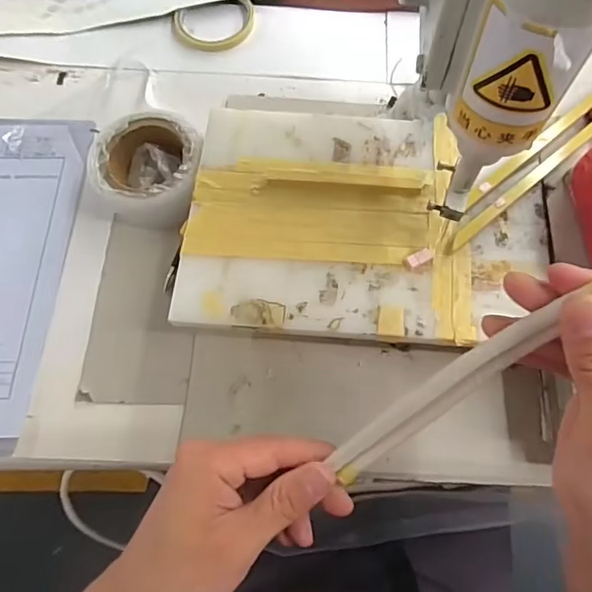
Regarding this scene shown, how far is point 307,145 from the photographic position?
0.450 m

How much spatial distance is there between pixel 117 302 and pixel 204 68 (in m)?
0.267

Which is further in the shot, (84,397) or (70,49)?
(70,49)

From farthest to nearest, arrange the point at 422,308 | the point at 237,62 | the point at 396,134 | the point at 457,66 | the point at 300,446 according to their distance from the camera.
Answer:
1. the point at 237,62
2. the point at 396,134
3. the point at 422,308
4. the point at 300,446
5. the point at 457,66

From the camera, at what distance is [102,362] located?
1.543ft

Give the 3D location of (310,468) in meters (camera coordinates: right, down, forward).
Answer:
(0.010, 0.093, 0.299)

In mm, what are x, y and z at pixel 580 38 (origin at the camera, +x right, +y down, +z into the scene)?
(117, -106, 193)

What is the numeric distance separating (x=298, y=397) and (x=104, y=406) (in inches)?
6.30

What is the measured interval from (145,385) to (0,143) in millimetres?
292

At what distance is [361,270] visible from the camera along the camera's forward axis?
414 millimetres

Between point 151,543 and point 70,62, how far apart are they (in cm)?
49.4

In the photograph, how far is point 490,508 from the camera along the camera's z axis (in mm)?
485

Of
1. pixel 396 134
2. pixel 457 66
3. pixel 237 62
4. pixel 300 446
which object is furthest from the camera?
pixel 237 62

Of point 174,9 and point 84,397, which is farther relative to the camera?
point 174,9

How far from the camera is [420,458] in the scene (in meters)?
0.432

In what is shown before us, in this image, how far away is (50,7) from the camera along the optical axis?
573mm

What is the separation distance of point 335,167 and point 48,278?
27.8 centimetres

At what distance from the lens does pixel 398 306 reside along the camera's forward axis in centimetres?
40.3

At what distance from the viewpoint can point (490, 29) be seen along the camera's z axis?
0.213 metres

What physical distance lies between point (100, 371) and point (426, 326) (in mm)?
276

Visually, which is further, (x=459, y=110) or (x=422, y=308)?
(x=422, y=308)

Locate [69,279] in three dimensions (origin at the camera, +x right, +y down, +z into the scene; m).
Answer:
(-0.203, -0.018, 0.494)

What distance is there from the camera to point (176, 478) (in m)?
0.297
